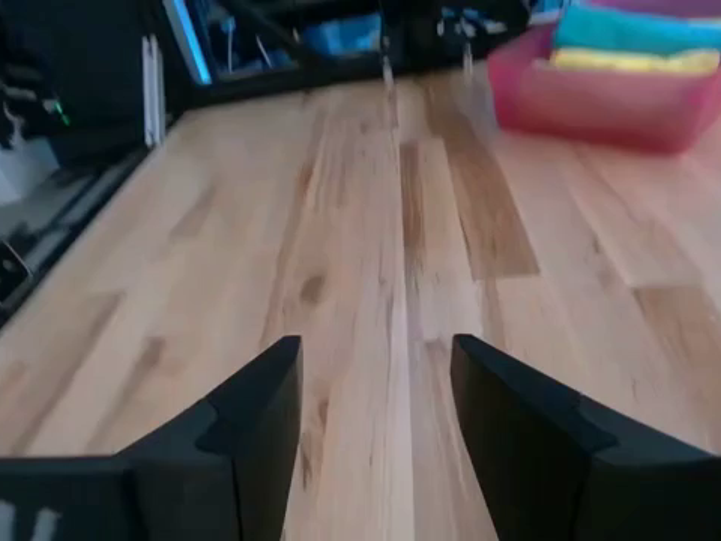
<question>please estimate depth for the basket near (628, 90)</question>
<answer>About 40.0 cm from the camera.</answer>
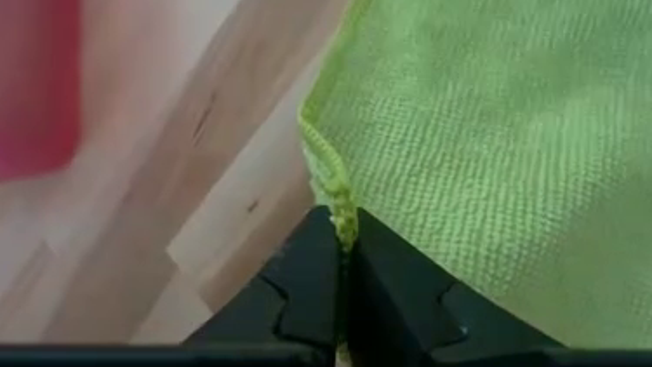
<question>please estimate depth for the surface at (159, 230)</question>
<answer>About 23.1 cm from the camera.</answer>
